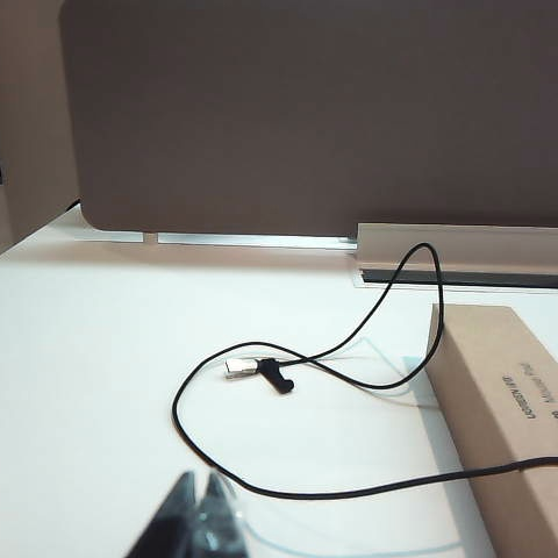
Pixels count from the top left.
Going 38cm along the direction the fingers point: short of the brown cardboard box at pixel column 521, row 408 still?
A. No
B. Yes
A
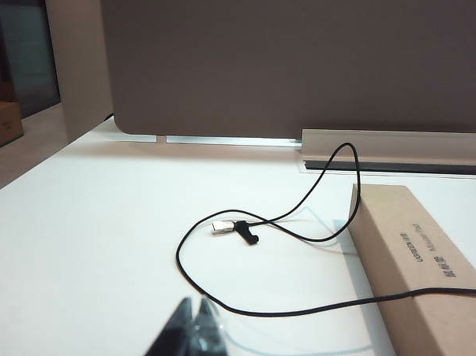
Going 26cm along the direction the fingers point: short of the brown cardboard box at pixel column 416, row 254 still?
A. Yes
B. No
B
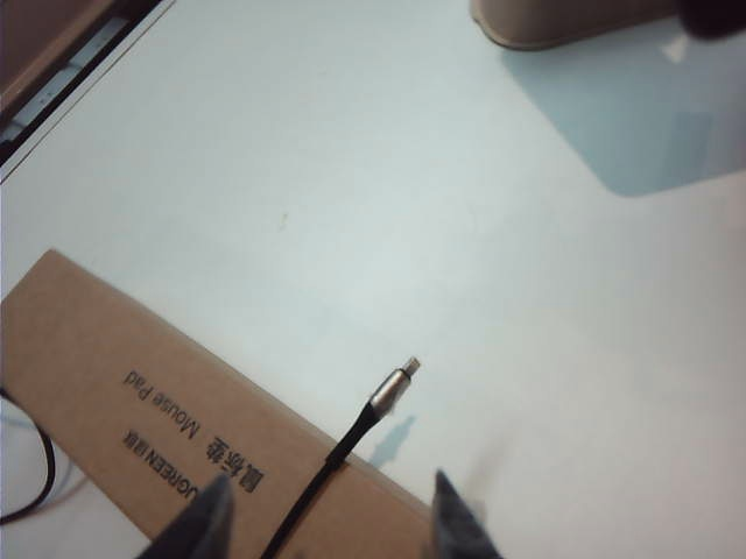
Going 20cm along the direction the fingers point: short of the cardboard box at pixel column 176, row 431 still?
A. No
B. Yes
A
